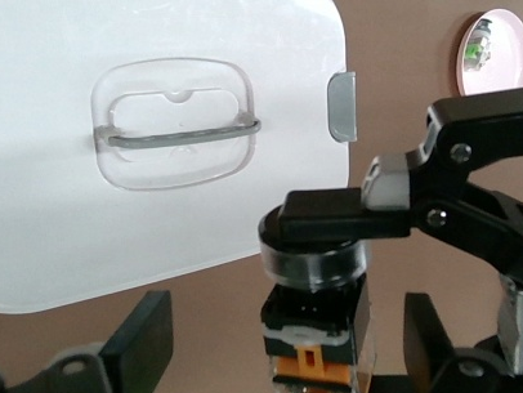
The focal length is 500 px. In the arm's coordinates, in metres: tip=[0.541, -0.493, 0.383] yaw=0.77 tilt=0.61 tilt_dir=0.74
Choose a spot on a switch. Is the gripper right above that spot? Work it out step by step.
Switch: at (317, 339)
Spot straight below the gripper: (287, 328)
Gap right in the picture ~ -0.002 m
Gap up in the picture ~ 0.006 m (as if seen from straight overhead; perspective puts the point's pixel below the landing spot)
Picture right, in the arm's axes = (cos(yaw), sin(yaw)) = (cos(0.77), sin(0.77)) = (0.718, 0.696)
Picture up, in the arm's axes = (-sin(yaw), cos(yaw)) = (-0.696, 0.718)
Move = gap right * picture right + gap up * picture up = -0.002 * (0.718, 0.696) + 0.006 * (-0.696, 0.718) = (-0.006, 0.003) m
Target = tip + move = (0.541, -0.493) + (-0.006, 0.003) = (0.535, -0.490) m
Distance to move = sqrt((-0.006)**2 + 0.003**2) = 0.007 m
Lined up (within 0.02 m)? 0.007 < 0.02, so yes
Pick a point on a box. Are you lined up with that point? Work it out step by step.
Box: at (95, 83)
Spot straight below the gripper: (287, 328)
Gap right in the picture ~ -0.009 m
Gap up in the picture ~ 0.085 m
Picture right, in the arm's axes = (cos(yaw), sin(yaw)) = (cos(0.77), sin(0.77)) = (0.718, 0.696)
Picture up, in the arm's axes = (-sin(yaw), cos(yaw)) = (-0.696, 0.718)
Move = gap right * picture right + gap up * picture up = -0.009 * (0.718, 0.696) + 0.085 * (-0.696, 0.718) = (-0.066, 0.055) m
Target = tip + move = (0.541, -0.493) + (-0.066, 0.055) = (0.475, -0.438) m
Distance to move = sqrt((-0.066)**2 + 0.055**2) = 0.086 m
Lined up (within 0.02 m)? 0.086 >= 0.02, so no
